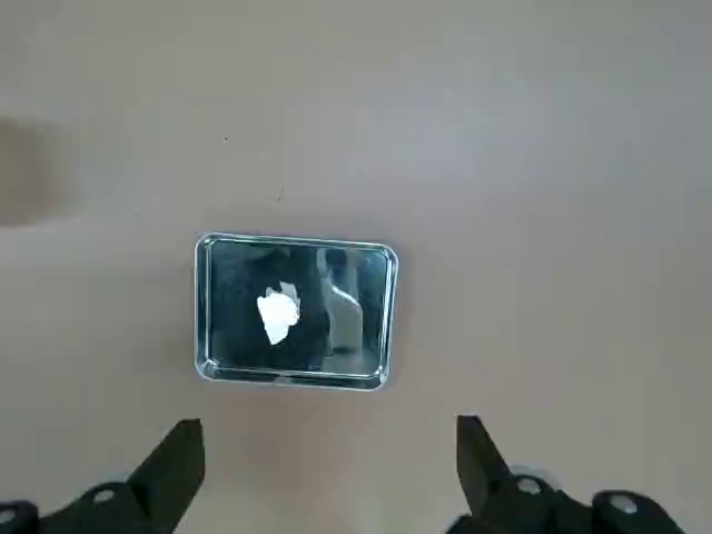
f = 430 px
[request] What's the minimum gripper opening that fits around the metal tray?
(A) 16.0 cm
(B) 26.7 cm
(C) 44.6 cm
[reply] B
